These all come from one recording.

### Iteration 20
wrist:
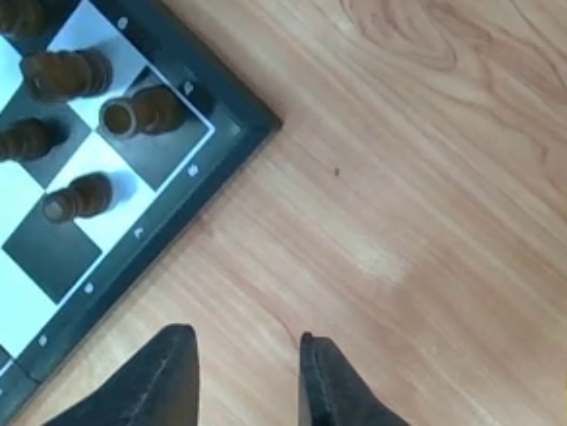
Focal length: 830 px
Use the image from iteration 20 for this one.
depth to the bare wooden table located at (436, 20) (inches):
11

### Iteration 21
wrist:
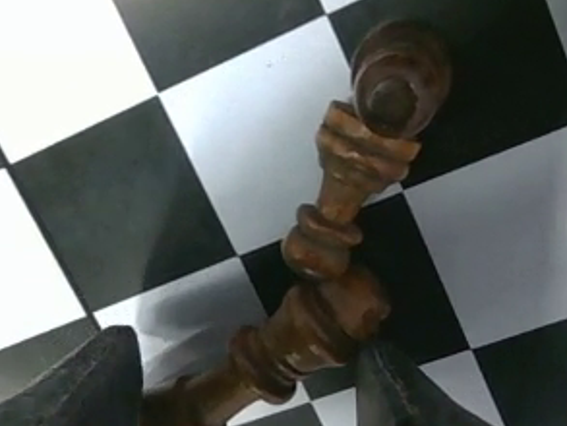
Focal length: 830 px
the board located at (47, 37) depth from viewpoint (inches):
6
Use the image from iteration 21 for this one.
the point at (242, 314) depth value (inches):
6
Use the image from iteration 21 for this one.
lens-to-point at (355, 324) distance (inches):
5
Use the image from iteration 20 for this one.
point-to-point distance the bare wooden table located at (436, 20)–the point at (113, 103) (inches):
4
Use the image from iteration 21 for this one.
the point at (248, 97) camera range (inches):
6
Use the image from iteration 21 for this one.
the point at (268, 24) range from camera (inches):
5
